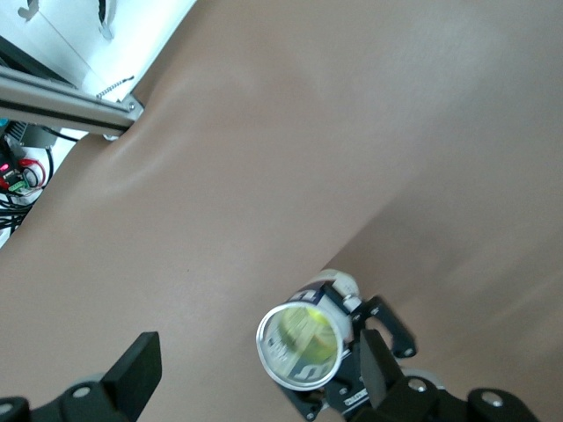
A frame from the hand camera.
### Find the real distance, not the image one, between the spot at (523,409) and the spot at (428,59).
around 17.6 in

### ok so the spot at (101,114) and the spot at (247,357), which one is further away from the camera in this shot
the spot at (247,357)

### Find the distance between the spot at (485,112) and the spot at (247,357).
around 19.1 in

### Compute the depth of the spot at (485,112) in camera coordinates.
around 17.0 in

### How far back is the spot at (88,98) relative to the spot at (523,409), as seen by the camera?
around 14.0 in

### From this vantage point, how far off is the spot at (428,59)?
around 17.3 in

